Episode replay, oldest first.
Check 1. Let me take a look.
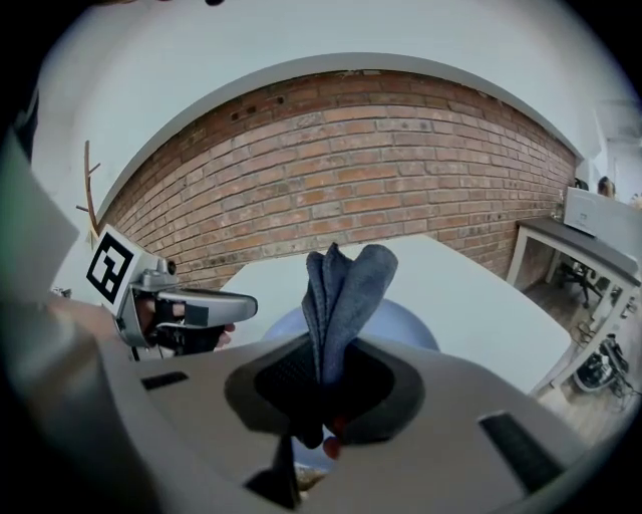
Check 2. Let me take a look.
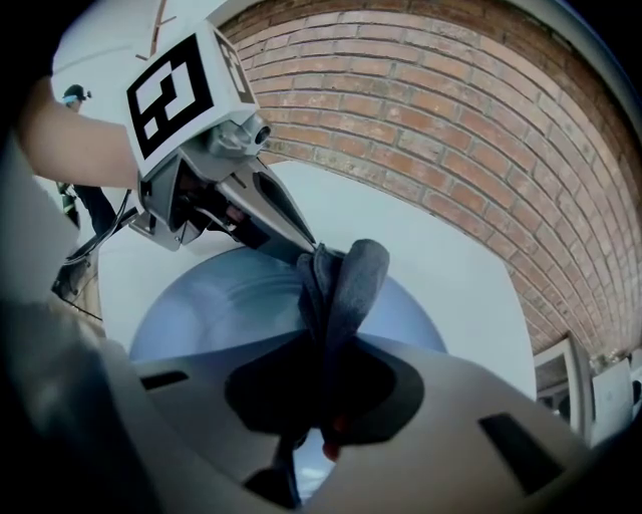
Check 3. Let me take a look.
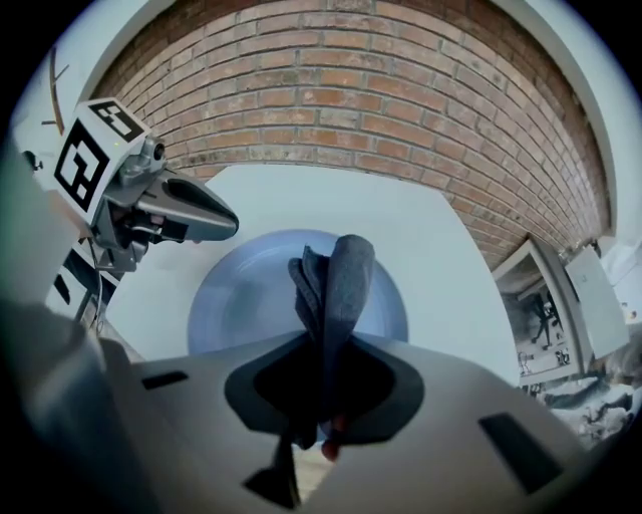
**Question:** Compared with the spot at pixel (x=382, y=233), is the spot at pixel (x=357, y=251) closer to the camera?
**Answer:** yep

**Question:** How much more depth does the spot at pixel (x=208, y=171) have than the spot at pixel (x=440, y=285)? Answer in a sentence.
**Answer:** The range offset of the spot at pixel (x=208, y=171) beyond the spot at pixel (x=440, y=285) is 28 centimetres.

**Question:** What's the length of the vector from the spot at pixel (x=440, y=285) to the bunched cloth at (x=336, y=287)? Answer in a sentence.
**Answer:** A string stretched from the spot at pixel (x=440, y=285) to the bunched cloth at (x=336, y=287) would measure 23 centimetres.

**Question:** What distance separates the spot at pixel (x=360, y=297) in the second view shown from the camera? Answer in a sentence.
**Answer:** The spot at pixel (x=360, y=297) in the second view shown lies at roughly 10 centimetres from the camera.

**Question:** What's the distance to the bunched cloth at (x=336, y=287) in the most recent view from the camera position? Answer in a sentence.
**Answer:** The bunched cloth at (x=336, y=287) in the most recent view sits 10 centimetres from the camera.

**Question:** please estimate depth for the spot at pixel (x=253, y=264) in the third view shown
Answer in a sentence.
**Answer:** The spot at pixel (x=253, y=264) in the third view shown has a depth from the camera of 21 centimetres.

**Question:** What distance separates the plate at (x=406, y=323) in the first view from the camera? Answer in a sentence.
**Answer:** The depth of the plate at (x=406, y=323) in the first view is 21 centimetres.

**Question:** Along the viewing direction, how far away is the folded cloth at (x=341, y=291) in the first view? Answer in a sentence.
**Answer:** From the lens, the folded cloth at (x=341, y=291) in the first view is about 10 centimetres away.

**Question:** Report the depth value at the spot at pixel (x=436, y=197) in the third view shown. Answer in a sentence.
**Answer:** The estimated depth of the spot at pixel (x=436, y=197) in the third view shown from the camera is 42 centimetres.

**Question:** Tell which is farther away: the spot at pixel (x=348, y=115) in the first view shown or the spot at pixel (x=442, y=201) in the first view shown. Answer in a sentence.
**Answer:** From the camera's viewpoint, the farther of the spot at pixel (x=348, y=115) in the first view shown and the spot at pixel (x=442, y=201) in the first view shown is the spot at pixel (x=442, y=201) in the first view shown.

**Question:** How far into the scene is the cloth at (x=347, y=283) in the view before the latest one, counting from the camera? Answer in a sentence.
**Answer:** The camera is separated from the cloth at (x=347, y=283) in the view before the latest one by 10 centimetres.

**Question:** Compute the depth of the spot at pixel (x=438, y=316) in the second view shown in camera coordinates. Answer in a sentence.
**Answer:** The camera is separated from the spot at pixel (x=438, y=316) in the second view shown by 16 centimetres.

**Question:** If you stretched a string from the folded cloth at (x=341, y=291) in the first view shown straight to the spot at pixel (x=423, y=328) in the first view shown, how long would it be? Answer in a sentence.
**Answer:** The real-world distance between the folded cloth at (x=341, y=291) in the first view shown and the spot at pixel (x=423, y=328) in the first view shown is approximately 17 centimetres.

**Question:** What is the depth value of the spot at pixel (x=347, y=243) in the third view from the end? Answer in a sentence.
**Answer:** The range from the camera to the spot at pixel (x=347, y=243) in the third view from the end is 62 centimetres.

